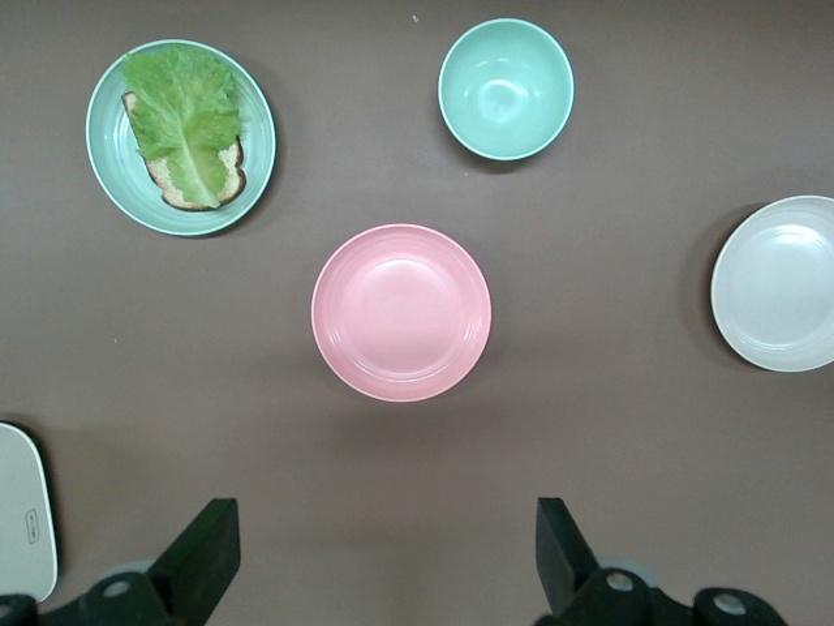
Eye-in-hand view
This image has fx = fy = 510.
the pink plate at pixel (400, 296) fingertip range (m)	0.421
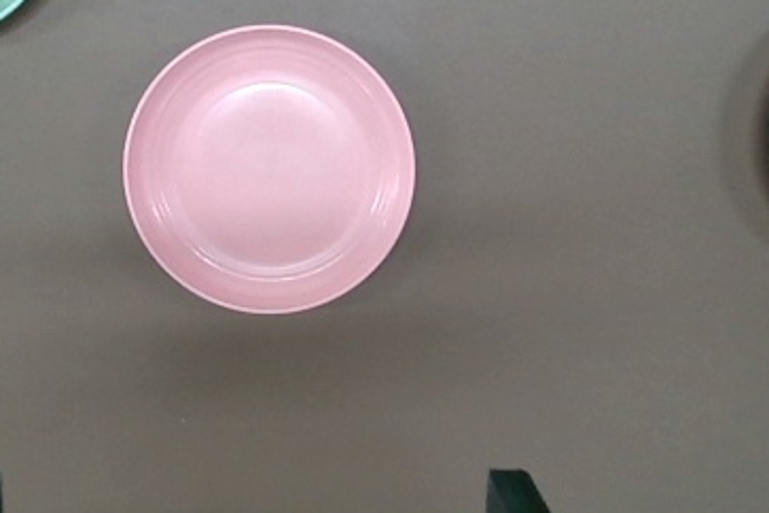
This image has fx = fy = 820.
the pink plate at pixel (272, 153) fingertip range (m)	0.421
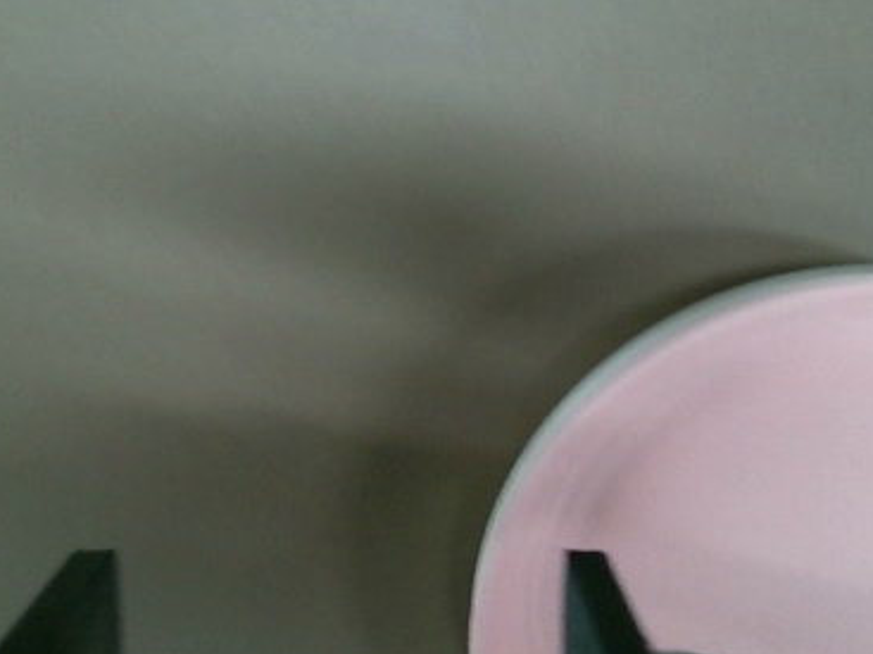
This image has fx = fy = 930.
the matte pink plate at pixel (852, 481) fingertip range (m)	0.169
